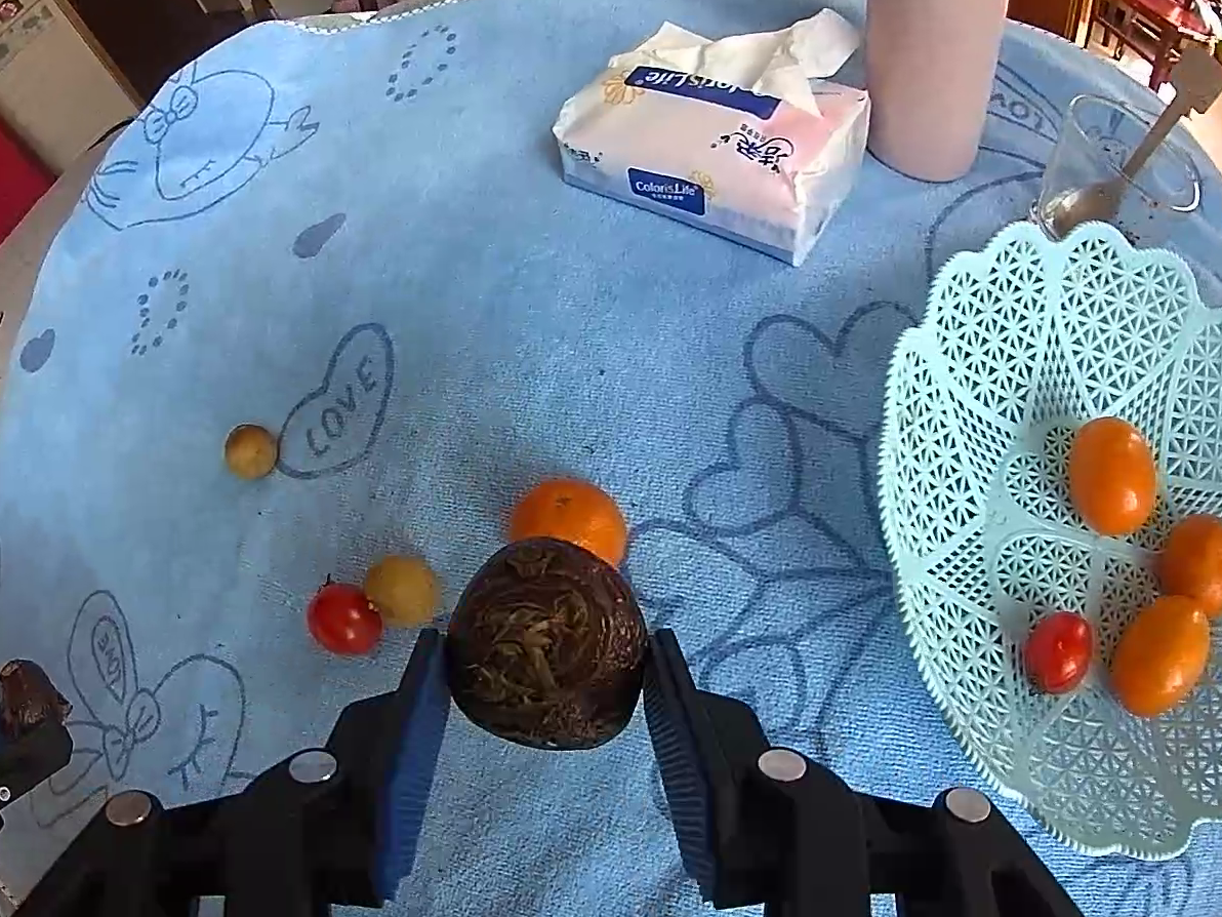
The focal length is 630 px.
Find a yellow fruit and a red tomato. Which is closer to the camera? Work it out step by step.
Yellow fruit: at (403, 589), depth: about 21.8 cm
Red tomato: at (1058, 649), depth: about 14.4 cm
Comparison: 14.4 < 21.8
Closer to the camera: red tomato
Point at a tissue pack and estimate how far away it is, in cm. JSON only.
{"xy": [739, 163], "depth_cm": 21.7}
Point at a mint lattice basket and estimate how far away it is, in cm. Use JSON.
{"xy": [1035, 339], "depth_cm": 18.1}
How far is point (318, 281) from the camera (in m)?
0.316
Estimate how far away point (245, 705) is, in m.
0.240
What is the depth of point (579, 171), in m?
0.276
